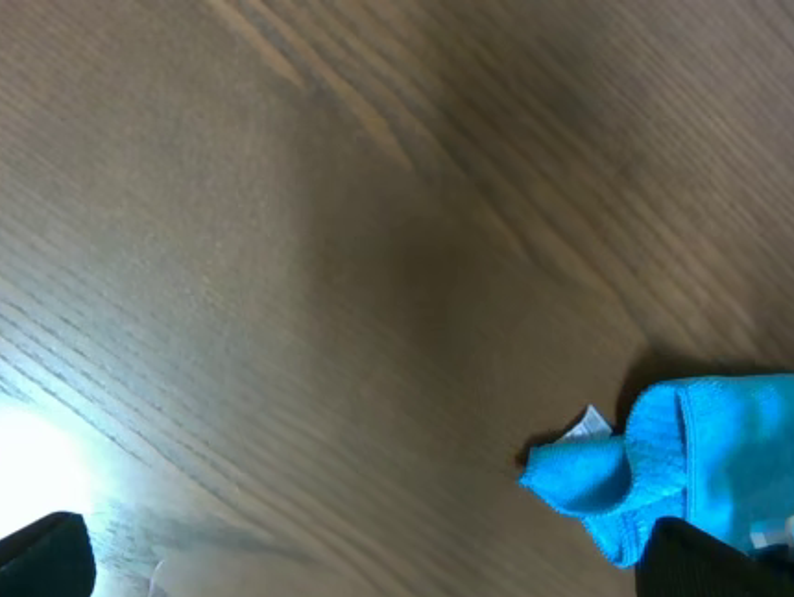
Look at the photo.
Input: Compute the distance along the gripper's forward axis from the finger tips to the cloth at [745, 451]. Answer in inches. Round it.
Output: 8
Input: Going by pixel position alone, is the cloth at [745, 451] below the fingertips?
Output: no
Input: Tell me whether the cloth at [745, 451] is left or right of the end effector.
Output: right
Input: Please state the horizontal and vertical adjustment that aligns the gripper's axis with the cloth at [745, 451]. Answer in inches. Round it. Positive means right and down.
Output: 8, 5
